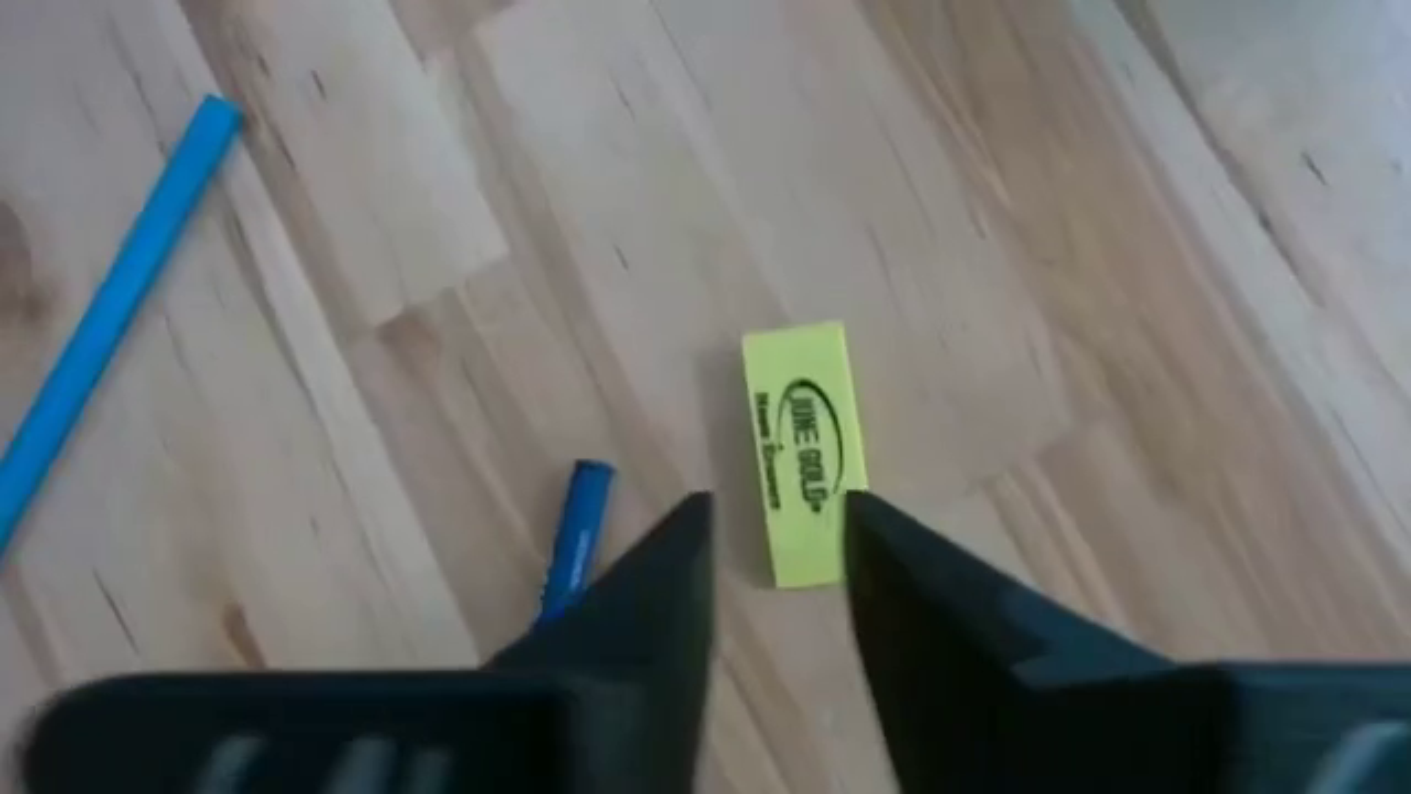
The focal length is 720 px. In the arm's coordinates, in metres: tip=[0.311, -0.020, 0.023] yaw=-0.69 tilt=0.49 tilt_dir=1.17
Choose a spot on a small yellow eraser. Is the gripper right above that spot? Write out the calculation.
Small yellow eraser: pixel (799, 451)
Spot straight below the gripper: (794, 512)
Offset right in the image: about 0.000 m
Offset up in the image: about 0.012 m
Image right, in the arm's axes = (cos(yaw), sin(yaw)) = (cos(-0.69), sin(-0.69)) = (0.771, -0.637)
Image up, in the arm's axes = (-sin(yaw), cos(yaw)) = (0.637, 0.771)
Move = offset right * image right + offset up * image up = 0.000 * (0.771, -0.637) + 0.012 * (0.637, 0.771) = (0.008, 0.009) m
Goal = tip + move = (0.311, -0.020) + (0.008, 0.009) = (0.319, -0.011) m
Length of the move = sqrt(0.008^2 + 0.009^2) = 0.012 m
Lined up (within 0.02 m)? 0.012 < 0.02, so yes
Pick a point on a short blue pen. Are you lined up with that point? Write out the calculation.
Short blue pen: pixel (578, 519)
Spot straight below the gripper: (794, 512)
Offset right in the image: about -0.043 m
Offset up in the image: about -0.002 m
Image right, in the arm's axes = (cos(yaw), sin(yaw)) = (cos(-0.69), sin(-0.69)) = (0.771, -0.637)
Image up, in the arm's axes = (-sin(yaw), cos(yaw)) = (0.637, 0.771)
Move = offset right * image right + offset up * image up = -0.043 * (0.771, -0.637) + (-0.002) * (0.637, 0.771) = (-0.034, 0.026) m
Goal = tip + move = (0.311, -0.020) + (-0.034, 0.026) = (0.277, 0.006) m
Length of the move = sqrt((-0.034)^2 + 0.026^2) = 0.043 m
Lined up (within 0.02 m)? 0.043 >= 0.02, so no
